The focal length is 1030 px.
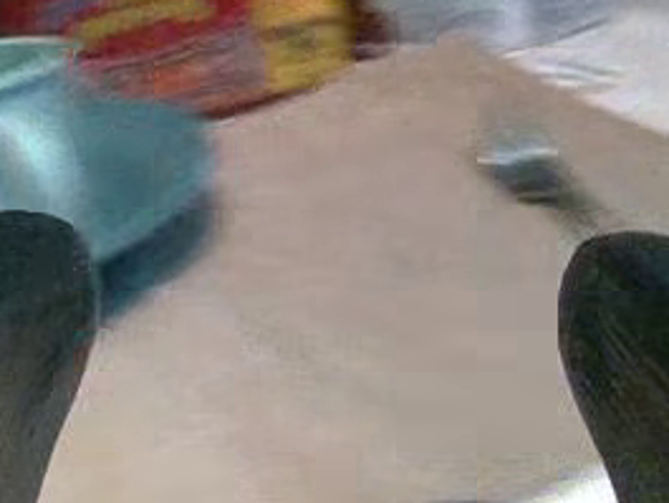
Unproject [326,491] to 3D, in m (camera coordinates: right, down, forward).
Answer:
(-0.003, 0.058, 0.253)

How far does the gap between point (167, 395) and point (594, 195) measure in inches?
6.88

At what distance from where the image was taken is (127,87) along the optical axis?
20.22 inches

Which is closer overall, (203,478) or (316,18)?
(203,478)

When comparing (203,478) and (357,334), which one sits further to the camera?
(357,334)

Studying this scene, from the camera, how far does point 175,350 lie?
32.1cm

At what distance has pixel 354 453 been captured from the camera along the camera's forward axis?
10.40 inches

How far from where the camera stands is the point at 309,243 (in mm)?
380

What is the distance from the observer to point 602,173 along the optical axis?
1.301 feet

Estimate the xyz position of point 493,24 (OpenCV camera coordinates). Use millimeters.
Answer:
(86, -124, 560)

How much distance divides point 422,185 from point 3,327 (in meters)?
0.343

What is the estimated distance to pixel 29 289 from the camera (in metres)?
0.084

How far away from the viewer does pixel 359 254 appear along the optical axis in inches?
14.38

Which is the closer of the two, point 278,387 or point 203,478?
point 203,478

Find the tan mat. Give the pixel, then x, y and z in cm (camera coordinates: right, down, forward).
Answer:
(258,375), at (-2.3, 3.6, 30.3)

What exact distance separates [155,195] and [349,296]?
0.097 metres

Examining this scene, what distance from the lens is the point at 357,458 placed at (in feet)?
0.859
